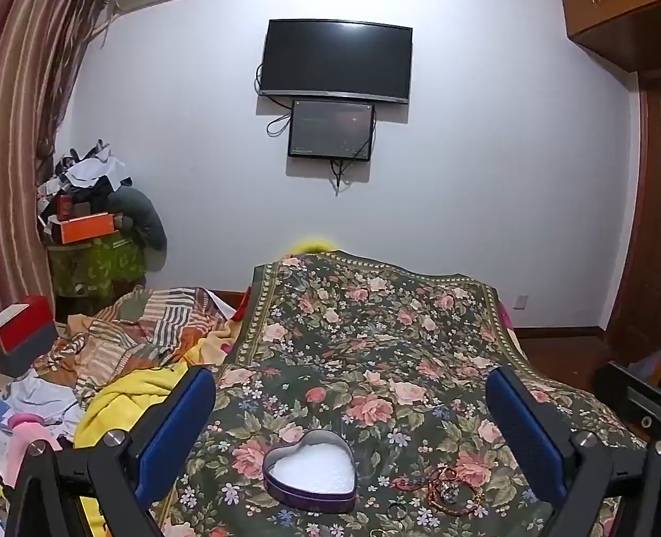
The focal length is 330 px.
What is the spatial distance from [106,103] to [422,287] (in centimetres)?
205.3

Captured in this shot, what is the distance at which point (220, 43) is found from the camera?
1.381 m

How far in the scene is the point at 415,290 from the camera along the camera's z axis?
0.921 metres

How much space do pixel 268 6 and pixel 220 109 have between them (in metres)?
0.662

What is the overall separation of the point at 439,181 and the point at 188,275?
1487mm

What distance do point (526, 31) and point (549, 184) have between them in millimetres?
984

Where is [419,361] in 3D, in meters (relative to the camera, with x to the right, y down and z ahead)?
(0.170, 0.178, 0.585)

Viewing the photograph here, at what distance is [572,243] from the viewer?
164.0 centimetres

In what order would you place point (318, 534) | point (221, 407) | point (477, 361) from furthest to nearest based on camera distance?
point (477, 361), point (221, 407), point (318, 534)

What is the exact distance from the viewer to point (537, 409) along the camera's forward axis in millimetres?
76

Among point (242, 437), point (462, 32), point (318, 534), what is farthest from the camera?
point (462, 32)

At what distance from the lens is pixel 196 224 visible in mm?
1669

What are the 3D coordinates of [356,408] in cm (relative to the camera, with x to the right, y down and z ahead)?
(3.3, 18.4, 39.7)

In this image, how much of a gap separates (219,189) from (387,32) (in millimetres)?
1198

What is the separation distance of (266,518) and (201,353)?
47.5cm

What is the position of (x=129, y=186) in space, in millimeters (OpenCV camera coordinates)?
(-1115, -456, 1500)

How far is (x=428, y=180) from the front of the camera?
1.581 meters

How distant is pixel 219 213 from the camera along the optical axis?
1.650 metres

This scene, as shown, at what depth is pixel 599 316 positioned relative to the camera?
1.787 metres

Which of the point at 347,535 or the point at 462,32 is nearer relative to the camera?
the point at 347,535

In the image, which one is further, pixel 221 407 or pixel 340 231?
pixel 340 231

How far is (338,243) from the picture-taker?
1.694 meters

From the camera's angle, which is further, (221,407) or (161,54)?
(161,54)
